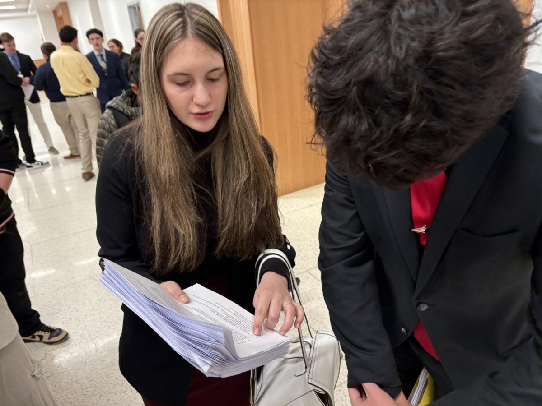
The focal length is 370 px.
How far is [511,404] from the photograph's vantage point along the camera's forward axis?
2.08ft

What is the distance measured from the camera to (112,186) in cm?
101

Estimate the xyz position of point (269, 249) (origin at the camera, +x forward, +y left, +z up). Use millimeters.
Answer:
(1124, 5, -142)

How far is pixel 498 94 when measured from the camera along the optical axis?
486 mm

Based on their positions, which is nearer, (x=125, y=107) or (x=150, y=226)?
(x=150, y=226)

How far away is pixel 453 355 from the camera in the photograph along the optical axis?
2.62 ft

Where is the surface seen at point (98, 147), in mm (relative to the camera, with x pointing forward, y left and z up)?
(2266, 1066, 341)

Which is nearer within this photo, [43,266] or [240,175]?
[240,175]

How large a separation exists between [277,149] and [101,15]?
9670 mm

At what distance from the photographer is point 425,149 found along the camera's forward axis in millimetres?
497

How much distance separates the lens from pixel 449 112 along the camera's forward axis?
47 cm

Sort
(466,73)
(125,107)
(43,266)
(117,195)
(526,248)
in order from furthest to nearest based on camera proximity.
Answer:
(43,266)
(125,107)
(117,195)
(526,248)
(466,73)

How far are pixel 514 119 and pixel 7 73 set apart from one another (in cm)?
579

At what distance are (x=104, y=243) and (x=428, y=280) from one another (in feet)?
2.76

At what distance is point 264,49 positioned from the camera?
10.4 ft

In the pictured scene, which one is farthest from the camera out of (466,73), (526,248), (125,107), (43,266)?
(43,266)

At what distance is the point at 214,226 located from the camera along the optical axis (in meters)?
1.11

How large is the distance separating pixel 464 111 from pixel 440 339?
0.53m

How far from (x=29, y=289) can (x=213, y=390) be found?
2.09 metres

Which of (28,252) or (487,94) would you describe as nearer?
(487,94)

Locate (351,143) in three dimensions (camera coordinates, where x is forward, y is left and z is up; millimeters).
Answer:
(531, -117, 86)

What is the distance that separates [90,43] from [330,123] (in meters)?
5.90

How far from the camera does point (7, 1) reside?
571 inches
